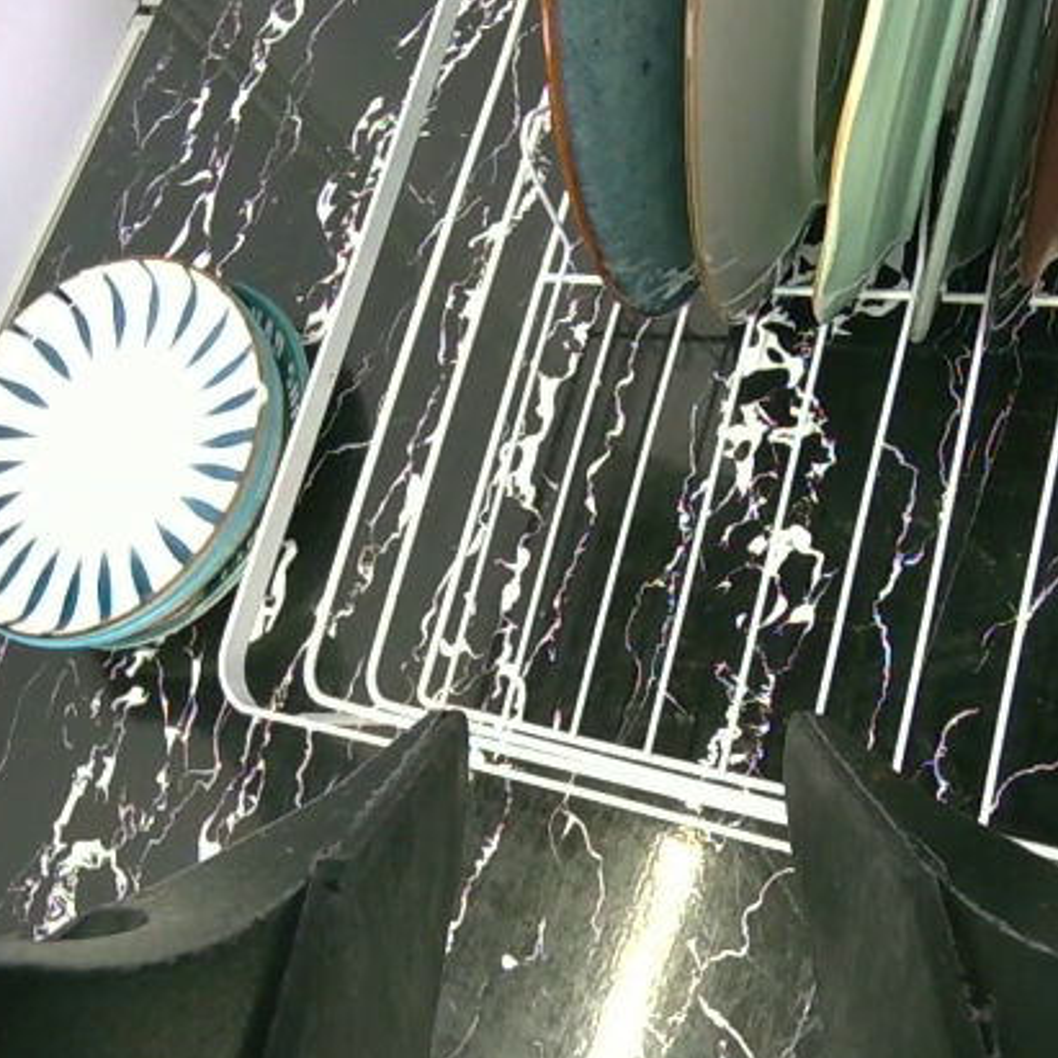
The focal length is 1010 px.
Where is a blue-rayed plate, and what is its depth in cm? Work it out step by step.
Pixel: (114, 438)
Edge pixels: (41, 644), (177, 263)
Span in the image = sqrt((177 - 41)^2 + (644 - 263)^2) = 405 px
Actual span: about 20.7 cm
Distance from the camera = focal length * actual span / span in the image = 1010 * 20.7 / 405 = 51.6 cm
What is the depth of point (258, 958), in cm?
6.9
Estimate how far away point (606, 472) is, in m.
0.433
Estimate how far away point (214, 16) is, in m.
0.624
